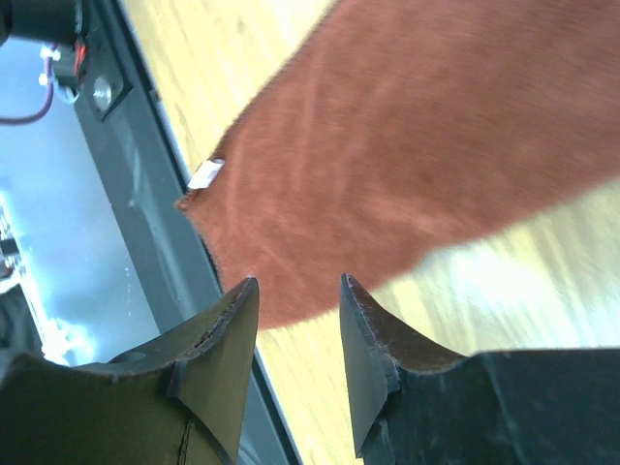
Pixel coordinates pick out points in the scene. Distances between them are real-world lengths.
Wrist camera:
est. distance the point at [150, 361] to the point at [469, 203]	155 millimeters.
viewer distance to the point at [516, 38]	149 millimeters.
range to the point at [372, 161]	205 millimeters.
nearest to cam (the point at [150, 361]|the point at [232, 137])	The point at [150, 361].
how much farther the point at [469, 203] is than the point at [372, 397]	109 millimeters.
the point at [51, 281] distance from lens	589 millimeters.
